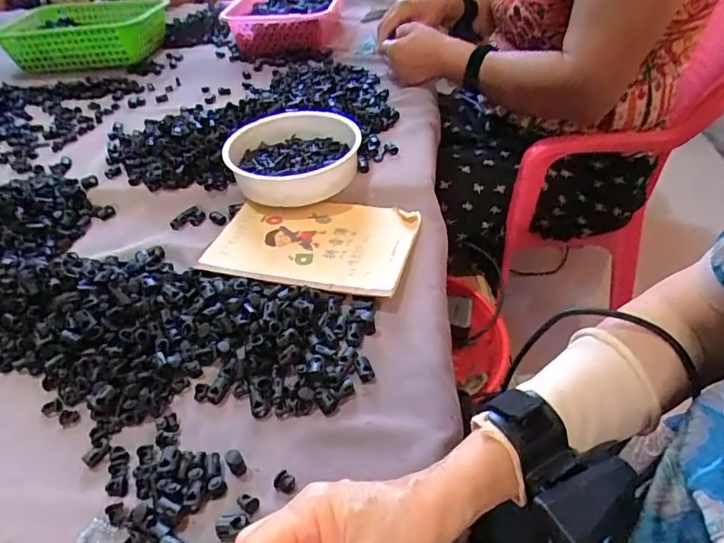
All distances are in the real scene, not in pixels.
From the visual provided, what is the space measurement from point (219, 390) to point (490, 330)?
16.19 inches

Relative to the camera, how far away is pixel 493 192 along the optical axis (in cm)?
80.1

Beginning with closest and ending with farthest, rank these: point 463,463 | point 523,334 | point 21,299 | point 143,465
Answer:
1. point 463,463
2. point 143,465
3. point 21,299
4. point 523,334

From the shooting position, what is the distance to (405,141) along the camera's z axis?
67.5 cm

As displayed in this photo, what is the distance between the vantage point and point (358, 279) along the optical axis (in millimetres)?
483

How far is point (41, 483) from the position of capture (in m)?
0.359

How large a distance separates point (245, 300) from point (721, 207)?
1.691 m

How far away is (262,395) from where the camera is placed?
394mm

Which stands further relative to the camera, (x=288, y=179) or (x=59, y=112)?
(x=59, y=112)

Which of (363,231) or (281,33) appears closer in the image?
(363,231)

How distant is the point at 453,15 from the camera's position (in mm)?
957

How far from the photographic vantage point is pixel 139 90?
34.27 inches

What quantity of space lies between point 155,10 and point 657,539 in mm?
1206

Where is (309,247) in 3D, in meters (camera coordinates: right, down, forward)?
(-0.056, -0.026, 0.531)

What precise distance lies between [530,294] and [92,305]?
128.0 cm

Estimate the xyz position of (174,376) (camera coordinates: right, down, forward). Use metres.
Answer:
(-0.158, 0.089, 0.420)

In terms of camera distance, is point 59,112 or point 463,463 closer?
point 463,463

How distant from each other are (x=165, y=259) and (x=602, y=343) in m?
0.432

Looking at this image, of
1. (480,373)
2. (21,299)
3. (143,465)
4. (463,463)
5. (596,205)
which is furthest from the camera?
(596,205)

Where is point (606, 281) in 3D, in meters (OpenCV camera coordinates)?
(0.739, 0.029, 1.503)

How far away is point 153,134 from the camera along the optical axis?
0.661 metres

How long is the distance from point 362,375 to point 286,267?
15.5 centimetres

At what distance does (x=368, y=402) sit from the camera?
39.2 centimetres
